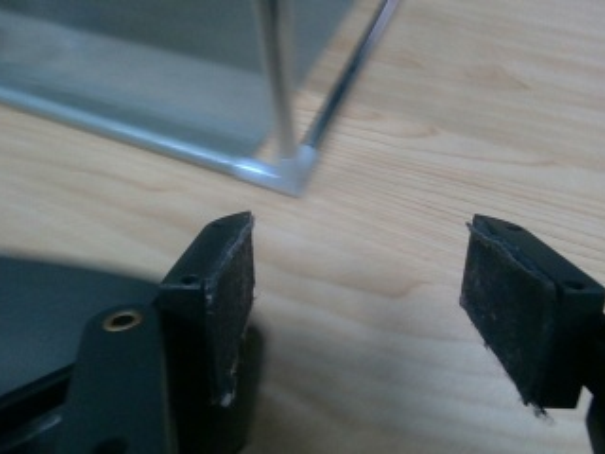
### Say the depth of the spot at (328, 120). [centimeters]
23.2 cm

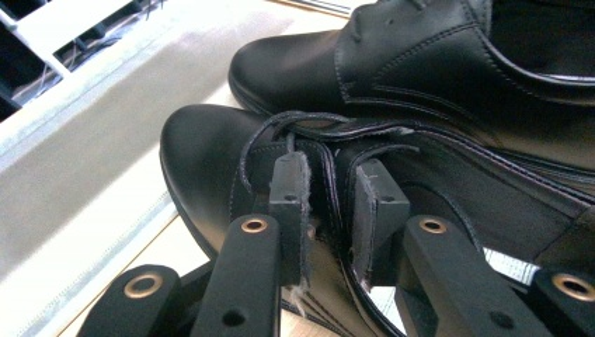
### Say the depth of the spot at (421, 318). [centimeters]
6.6 cm

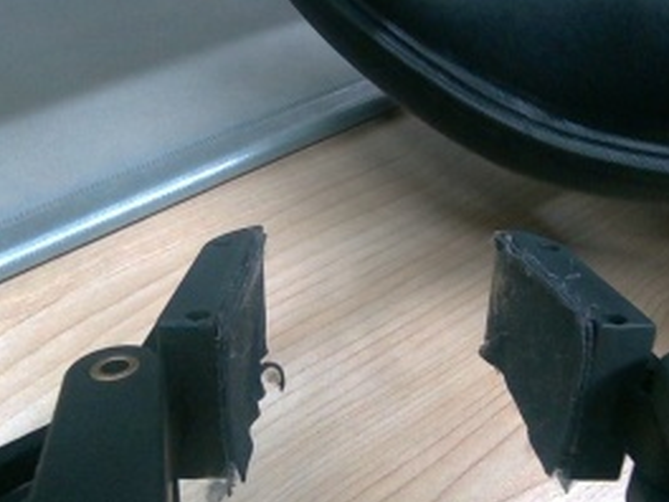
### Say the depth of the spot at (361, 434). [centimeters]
17.9 cm

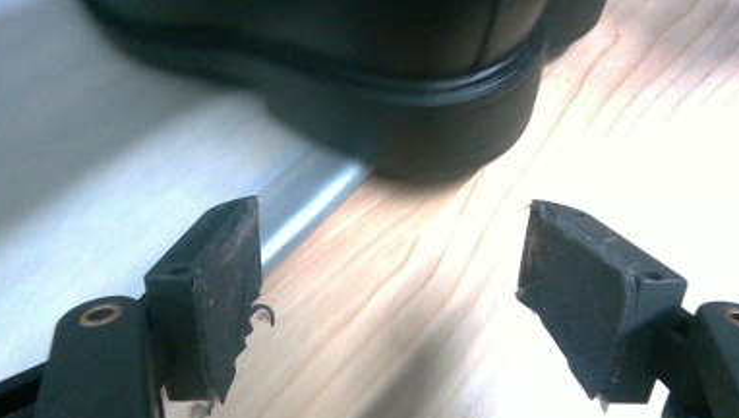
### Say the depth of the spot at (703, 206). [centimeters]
16.3 cm

